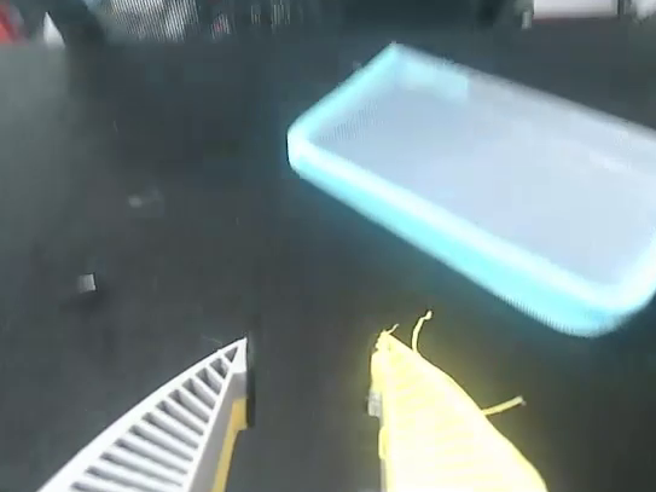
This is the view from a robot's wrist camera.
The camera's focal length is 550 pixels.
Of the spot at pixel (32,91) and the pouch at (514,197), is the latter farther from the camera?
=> Nope.
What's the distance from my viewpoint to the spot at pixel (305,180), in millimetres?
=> 345 millimetres.
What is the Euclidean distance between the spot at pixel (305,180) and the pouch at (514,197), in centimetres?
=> 12.4 centimetres.
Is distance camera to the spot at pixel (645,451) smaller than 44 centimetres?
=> Yep.
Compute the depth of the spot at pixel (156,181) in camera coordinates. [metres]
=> 0.355 metres.
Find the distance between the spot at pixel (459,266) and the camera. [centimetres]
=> 29.1 centimetres.
